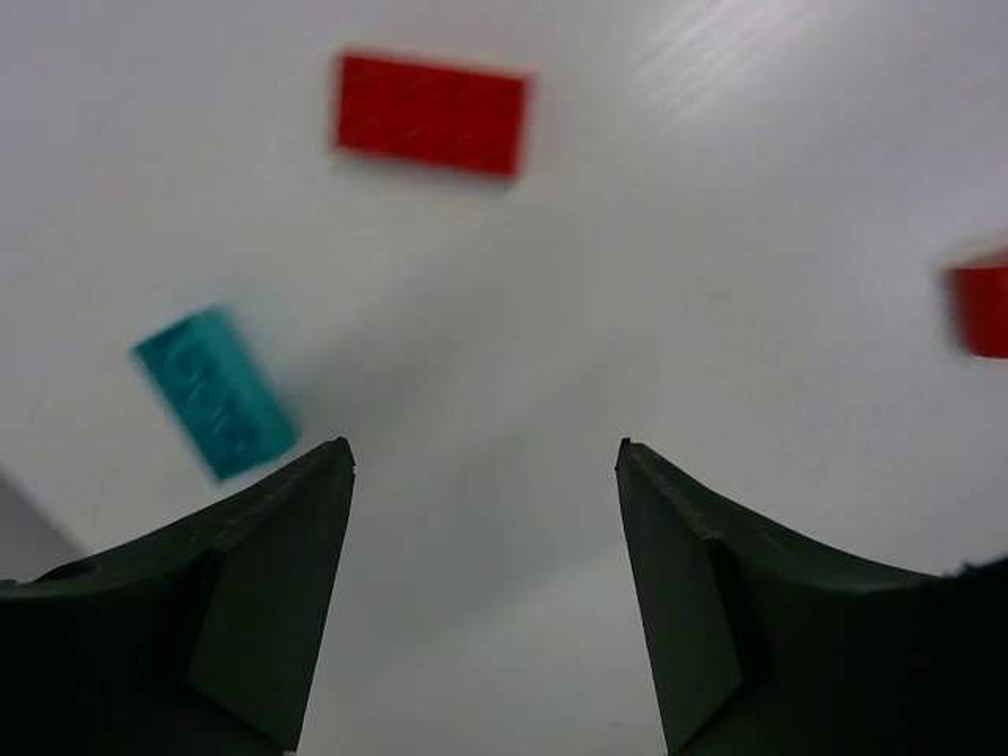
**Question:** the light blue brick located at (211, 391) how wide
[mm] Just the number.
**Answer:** 36

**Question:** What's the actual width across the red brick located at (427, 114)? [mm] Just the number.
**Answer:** 31

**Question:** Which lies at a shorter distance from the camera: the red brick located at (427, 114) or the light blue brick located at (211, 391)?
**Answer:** red brick

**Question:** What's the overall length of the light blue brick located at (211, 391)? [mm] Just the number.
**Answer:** 63

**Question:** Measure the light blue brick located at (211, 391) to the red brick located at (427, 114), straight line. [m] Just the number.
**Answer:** 0.131

